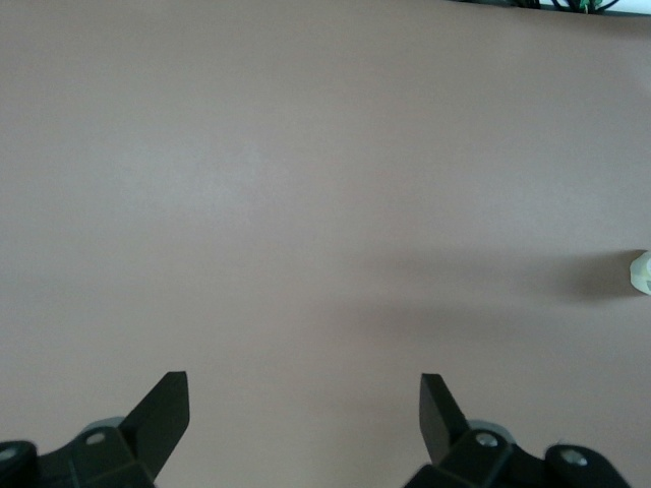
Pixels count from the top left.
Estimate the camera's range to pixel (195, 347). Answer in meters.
0.638
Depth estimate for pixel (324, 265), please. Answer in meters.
0.628
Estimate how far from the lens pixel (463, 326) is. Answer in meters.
0.638
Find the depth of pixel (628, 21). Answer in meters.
0.598
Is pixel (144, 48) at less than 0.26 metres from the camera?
Nope
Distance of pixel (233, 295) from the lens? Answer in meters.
0.631
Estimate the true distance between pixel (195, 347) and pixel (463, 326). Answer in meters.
0.435
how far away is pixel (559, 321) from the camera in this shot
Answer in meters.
0.639
